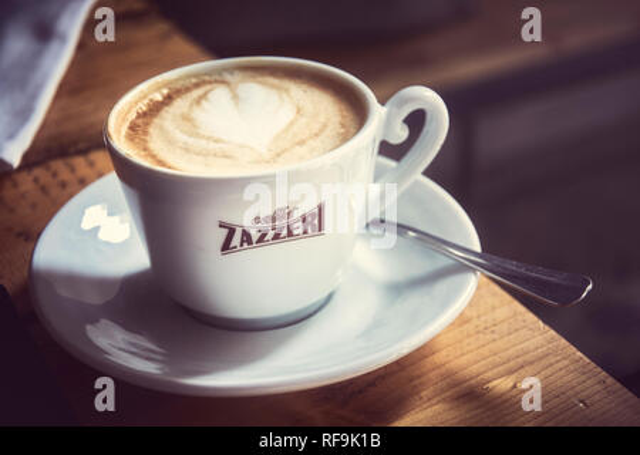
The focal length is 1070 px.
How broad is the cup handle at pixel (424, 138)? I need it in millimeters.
22 mm
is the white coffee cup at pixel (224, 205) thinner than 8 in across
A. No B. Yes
B
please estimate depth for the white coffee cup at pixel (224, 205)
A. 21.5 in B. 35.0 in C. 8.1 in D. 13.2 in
D
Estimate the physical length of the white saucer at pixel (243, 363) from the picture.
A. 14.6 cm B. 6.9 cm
A
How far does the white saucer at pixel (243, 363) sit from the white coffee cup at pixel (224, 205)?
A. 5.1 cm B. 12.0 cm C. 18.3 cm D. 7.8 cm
A
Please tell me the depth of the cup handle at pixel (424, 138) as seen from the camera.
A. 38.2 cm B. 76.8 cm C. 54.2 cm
A
